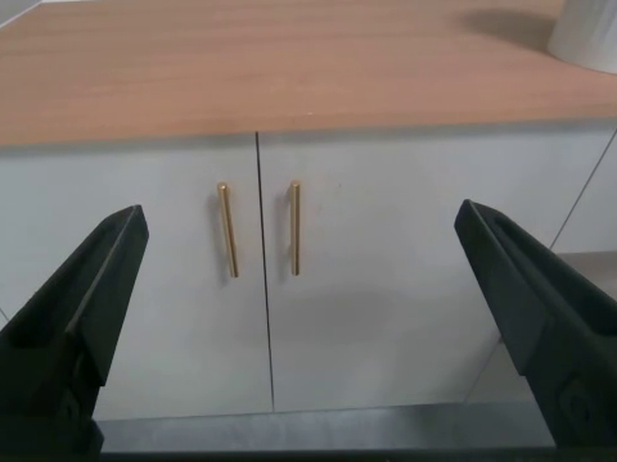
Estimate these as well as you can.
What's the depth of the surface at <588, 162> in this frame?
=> The surface at <588, 162> sits about 48.4 cm away.
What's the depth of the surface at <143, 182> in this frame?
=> The surface at <143, 182> sits about 43.5 cm away.
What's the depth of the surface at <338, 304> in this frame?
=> The surface at <338, 304> sits about 61.1 cm away.
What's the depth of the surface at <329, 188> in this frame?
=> The surface at <329, 188> sits about 46.6 cm away.
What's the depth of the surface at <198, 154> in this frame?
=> The surface at <198, 154> sits about 41.9 cm away.
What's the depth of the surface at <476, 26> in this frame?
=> The surface at <476, 26> sits about 67.8 cm away.
